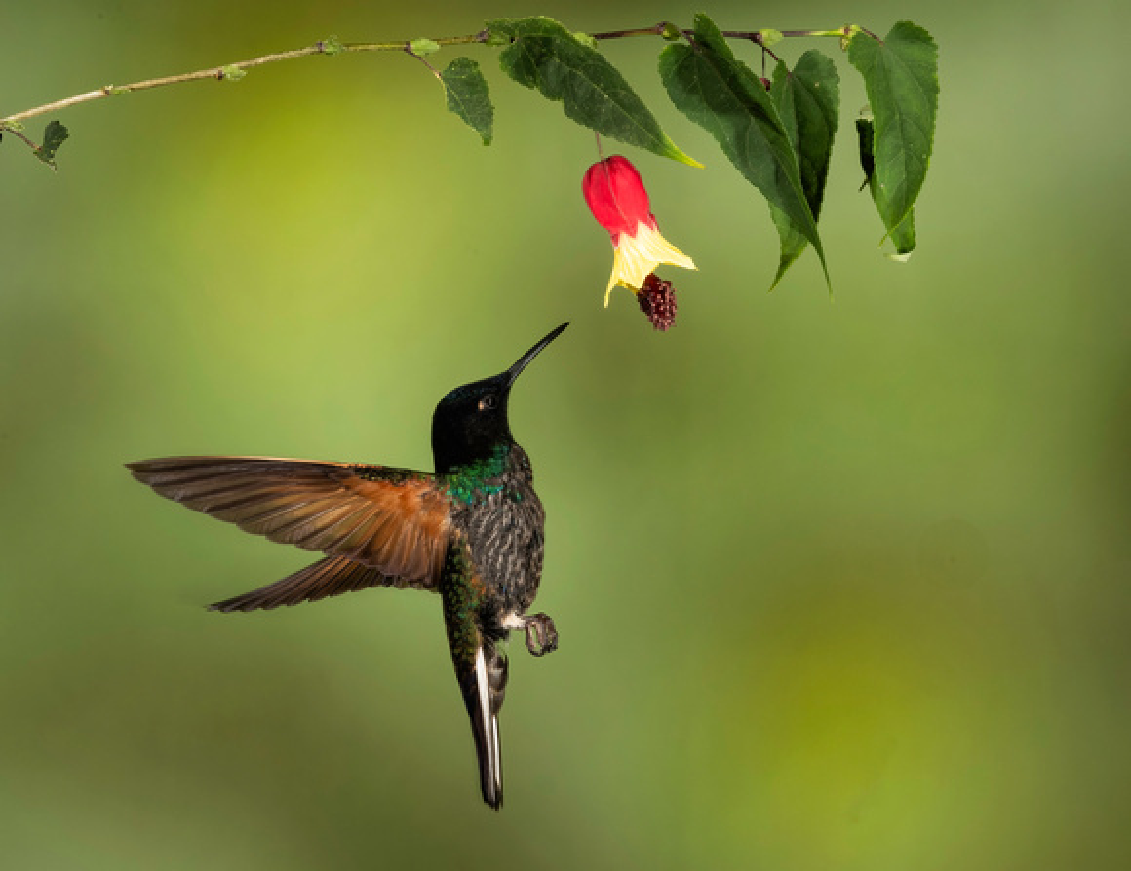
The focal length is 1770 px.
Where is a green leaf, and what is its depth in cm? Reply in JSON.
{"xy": [740, 121], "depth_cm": 37.8}
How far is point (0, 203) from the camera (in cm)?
58.2
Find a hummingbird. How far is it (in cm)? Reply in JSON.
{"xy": [404, 534], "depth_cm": 42.6}
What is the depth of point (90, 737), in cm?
58.9
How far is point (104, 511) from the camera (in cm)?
59.0
